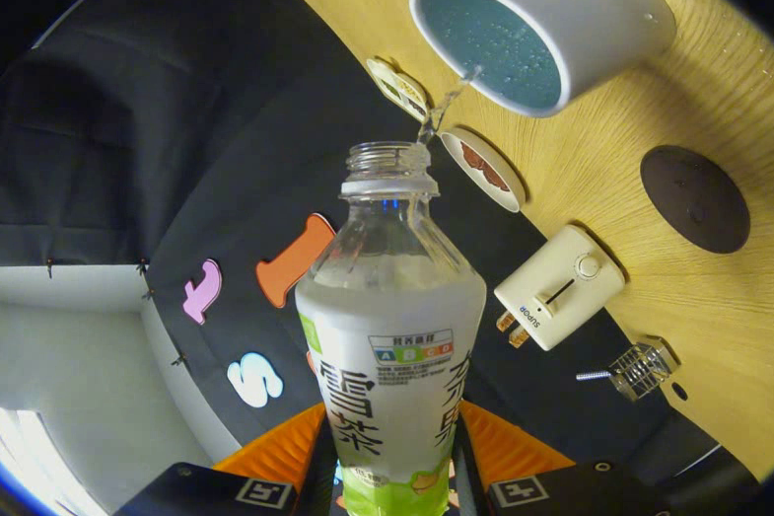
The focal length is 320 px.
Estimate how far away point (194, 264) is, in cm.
109.5
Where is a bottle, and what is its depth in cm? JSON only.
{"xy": [388, 290], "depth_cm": 7.9}
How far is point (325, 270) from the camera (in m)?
0.088
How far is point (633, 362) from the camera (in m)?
0.418
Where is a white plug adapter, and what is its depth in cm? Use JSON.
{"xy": [568, 280], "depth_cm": 38.6}
